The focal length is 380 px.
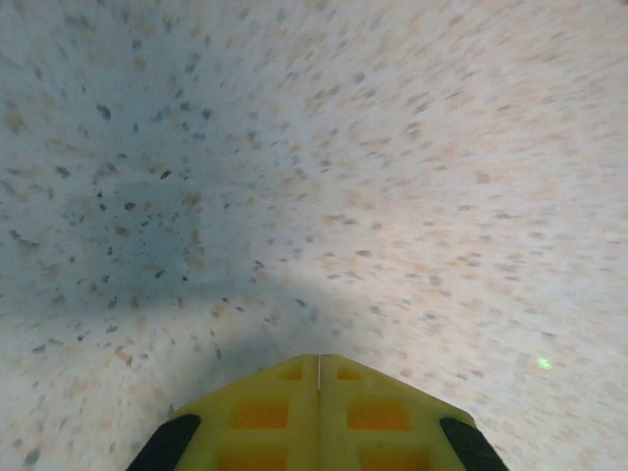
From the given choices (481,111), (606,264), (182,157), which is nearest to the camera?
(182,157)

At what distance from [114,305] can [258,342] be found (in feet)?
0.138

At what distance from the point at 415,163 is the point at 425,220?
0.021 metres

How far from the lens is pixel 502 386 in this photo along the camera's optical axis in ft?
0.525

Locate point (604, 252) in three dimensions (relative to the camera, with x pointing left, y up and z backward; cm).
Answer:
(-14.2, -0.9, -18.4)

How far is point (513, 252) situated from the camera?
0.523ft

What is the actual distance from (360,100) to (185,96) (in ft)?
0.184

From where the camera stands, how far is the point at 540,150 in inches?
6.43

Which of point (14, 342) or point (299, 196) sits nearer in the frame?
point (14, 342)

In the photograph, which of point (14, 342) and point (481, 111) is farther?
point (481, 111)

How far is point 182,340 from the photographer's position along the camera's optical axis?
108mm

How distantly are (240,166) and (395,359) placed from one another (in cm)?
8.6

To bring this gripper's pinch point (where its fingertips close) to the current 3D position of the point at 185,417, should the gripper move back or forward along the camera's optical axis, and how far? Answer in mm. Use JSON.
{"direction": "back", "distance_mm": 30}

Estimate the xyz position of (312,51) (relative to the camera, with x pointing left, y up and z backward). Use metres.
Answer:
(0.000, 0.058, -0.120)

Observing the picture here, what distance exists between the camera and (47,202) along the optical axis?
0.094 m

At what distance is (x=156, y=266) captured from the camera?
0.104 metres

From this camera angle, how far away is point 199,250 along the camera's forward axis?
0.109 metres

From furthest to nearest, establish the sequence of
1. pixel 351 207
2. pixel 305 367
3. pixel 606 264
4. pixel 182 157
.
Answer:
pixel 606 264, pixel 351 207, pixel 182 157, pixel 305 367

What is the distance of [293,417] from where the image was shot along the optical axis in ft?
0.214

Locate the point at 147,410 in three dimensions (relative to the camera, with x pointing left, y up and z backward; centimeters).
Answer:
(4.6, -4.9, -10.5)

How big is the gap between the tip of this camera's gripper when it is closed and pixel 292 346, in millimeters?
29

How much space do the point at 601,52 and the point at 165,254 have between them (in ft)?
0.691

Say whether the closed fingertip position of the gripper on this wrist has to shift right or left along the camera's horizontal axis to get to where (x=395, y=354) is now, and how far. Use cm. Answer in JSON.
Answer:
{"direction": "right", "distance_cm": 2.8}

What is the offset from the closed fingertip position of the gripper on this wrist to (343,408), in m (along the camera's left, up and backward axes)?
(-0.004, 0.003, 0.025)

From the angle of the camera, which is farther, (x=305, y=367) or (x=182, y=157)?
(x=182, y=157)

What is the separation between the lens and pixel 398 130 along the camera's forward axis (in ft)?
0.440

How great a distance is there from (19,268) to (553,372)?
20.6 centimetres
